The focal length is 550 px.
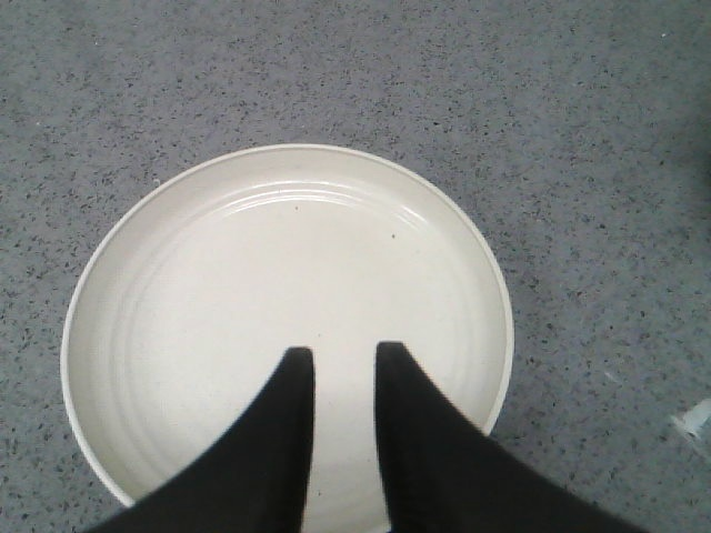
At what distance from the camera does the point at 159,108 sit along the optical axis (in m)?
0.37

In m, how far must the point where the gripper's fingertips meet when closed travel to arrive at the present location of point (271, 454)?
0.04

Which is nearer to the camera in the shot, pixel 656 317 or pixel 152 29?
pixel 656 317

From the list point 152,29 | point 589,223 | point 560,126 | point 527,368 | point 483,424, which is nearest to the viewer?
point 483,424

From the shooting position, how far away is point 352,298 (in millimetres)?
279

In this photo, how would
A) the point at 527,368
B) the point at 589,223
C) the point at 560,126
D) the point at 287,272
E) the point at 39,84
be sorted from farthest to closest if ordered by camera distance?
1. the point at 39,84
2. the point at 560,126
3. the point at 589,223
4. the point at 287,272
5. the point at 527,368

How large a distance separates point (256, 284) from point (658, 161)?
0.818 ft

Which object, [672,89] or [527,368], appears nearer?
[527,368]

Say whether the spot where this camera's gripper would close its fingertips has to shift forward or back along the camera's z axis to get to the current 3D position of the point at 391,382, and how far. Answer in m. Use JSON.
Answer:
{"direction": "back", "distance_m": 0.022}

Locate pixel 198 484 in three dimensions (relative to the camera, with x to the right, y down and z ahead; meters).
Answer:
(-0.018, 0.030, 0.069)

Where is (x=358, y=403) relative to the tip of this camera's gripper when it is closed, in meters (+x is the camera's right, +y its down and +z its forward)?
(0.007, 0.042, 0.129)

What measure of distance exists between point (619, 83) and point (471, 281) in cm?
20.7

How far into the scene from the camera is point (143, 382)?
0.835 feet

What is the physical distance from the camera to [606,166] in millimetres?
334

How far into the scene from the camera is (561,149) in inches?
13.47

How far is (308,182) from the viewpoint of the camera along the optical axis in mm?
310

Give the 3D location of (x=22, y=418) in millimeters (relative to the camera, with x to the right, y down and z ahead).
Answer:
(-144, 79, 255)

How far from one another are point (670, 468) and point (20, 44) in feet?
1.57

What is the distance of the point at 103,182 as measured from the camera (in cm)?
33.2

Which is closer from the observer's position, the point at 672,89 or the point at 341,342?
the point at 341,342

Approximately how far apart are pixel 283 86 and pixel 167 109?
79 millimetres

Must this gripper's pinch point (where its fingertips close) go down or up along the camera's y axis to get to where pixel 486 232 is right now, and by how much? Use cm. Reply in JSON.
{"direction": "up", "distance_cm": 3.6}

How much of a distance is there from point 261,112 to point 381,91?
82 millimetres

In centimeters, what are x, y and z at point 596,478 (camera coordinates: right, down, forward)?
(10.7, 9.9, 23.6)

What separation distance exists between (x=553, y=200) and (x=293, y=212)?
149 mm

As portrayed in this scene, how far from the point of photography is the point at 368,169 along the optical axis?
304mm

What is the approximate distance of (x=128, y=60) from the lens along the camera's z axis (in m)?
0.40
